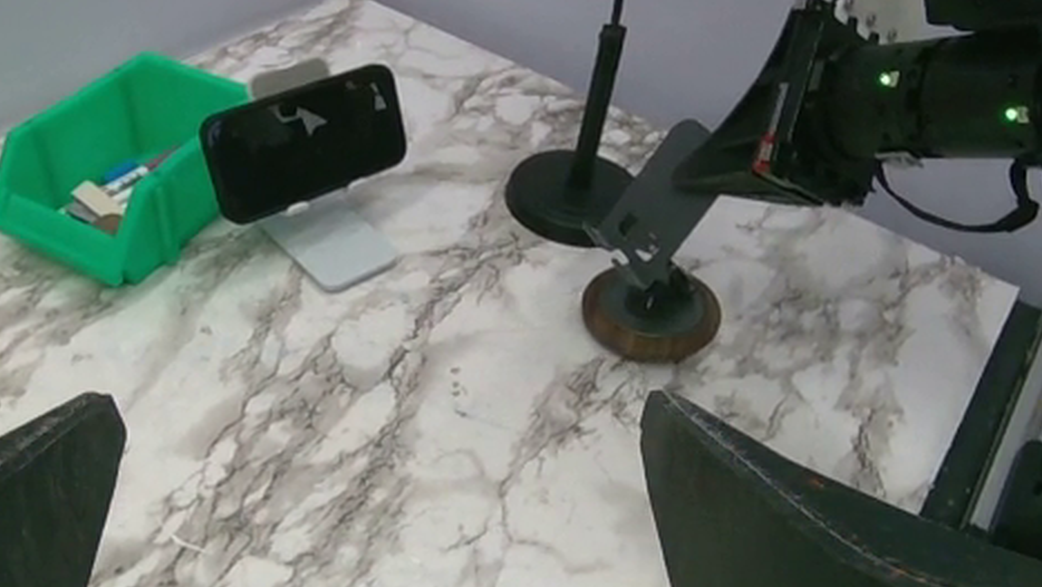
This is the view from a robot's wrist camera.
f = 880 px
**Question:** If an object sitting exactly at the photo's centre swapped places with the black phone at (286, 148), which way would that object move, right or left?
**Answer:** left

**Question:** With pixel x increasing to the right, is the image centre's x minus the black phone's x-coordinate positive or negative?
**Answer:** positive

